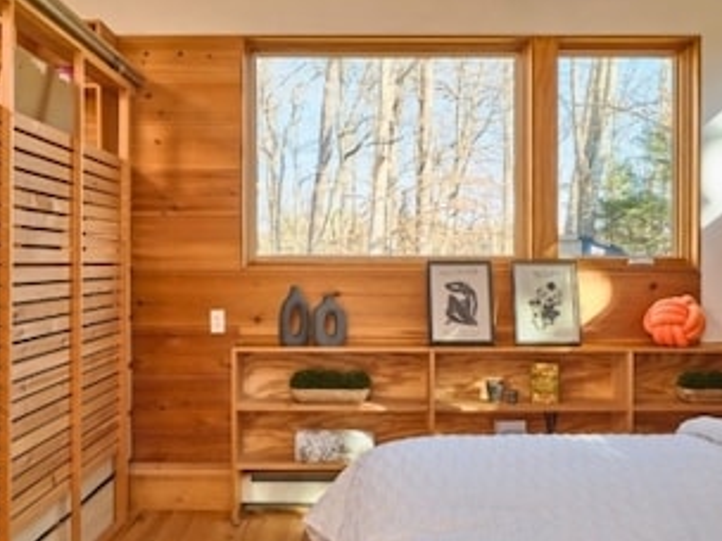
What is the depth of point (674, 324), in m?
3.486
